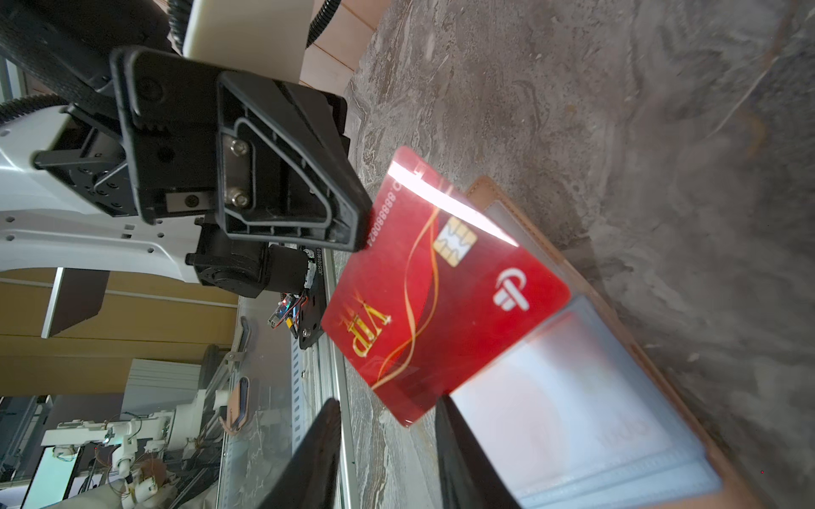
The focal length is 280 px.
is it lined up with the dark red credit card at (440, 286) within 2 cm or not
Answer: No
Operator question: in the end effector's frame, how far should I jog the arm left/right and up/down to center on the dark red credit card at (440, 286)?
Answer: Shift 0.7 in to the right and 1.6 in up.
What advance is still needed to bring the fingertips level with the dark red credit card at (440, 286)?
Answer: Something like 0.4 in.
